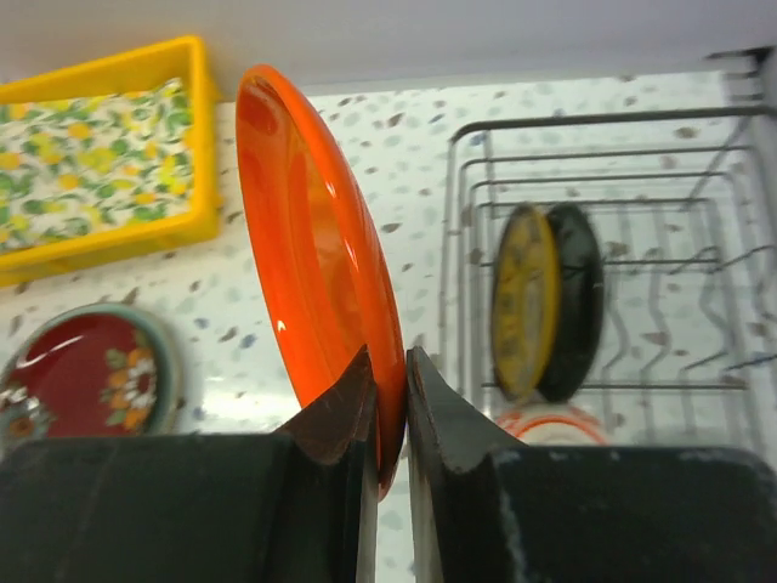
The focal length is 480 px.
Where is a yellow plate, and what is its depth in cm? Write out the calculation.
Pixel: (527, 276)
Edge pixels: (517, 398), (534, 208)
Size in pixels = sqrt((534 - 517)^2 + (398 - 208)^2) = 191 px
True size: about 13.5 cm
Distance = focal length * true size / size in pixels = 480 * 13.5 / 191 = 33.9 cm
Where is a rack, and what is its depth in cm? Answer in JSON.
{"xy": [673, 187], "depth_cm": 45.6}
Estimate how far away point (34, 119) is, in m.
0.55
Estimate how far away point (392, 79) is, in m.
0.56
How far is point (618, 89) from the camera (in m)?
0.51
